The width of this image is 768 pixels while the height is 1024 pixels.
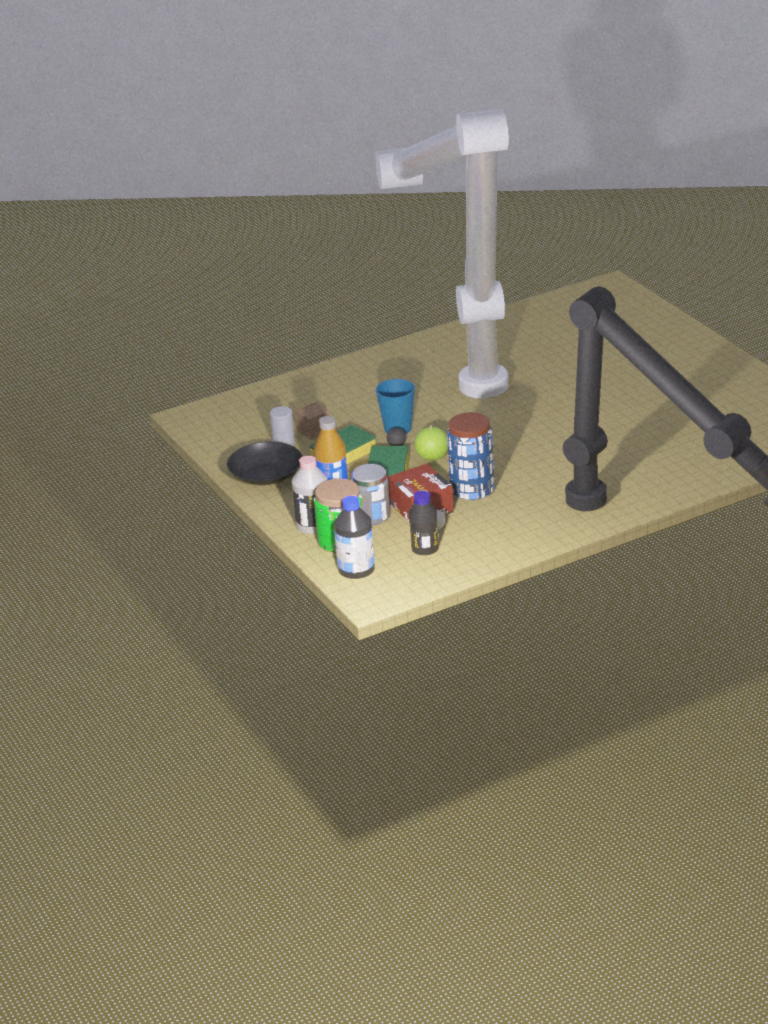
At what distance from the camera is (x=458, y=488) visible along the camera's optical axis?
4261mm

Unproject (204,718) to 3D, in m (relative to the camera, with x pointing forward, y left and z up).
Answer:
(5.170, 0.419, -0.482)

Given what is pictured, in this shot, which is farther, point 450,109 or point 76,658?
point 450,109

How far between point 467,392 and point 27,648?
1.472 metres

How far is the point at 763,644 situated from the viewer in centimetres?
528.0

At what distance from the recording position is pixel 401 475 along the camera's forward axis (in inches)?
167.06

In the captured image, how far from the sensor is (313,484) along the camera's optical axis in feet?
13.621

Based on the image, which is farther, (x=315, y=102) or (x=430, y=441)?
(x=315, y=102)

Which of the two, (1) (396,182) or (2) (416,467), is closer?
(2) (416,467)

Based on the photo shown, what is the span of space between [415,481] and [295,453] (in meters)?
0.308

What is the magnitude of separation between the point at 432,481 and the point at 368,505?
0.134 metres

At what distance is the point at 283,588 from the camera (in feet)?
18.412

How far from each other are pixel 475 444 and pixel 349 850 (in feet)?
3.410

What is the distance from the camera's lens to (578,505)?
13.787 feet

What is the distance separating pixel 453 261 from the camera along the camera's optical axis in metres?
7.164

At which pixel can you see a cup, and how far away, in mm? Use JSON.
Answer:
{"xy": [396, 404], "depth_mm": 4448}

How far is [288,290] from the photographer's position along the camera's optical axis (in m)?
7.059

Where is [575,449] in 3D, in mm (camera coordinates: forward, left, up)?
(4149, -359, 117)

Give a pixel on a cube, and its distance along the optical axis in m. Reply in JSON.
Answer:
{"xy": [310, 419], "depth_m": 4.481}
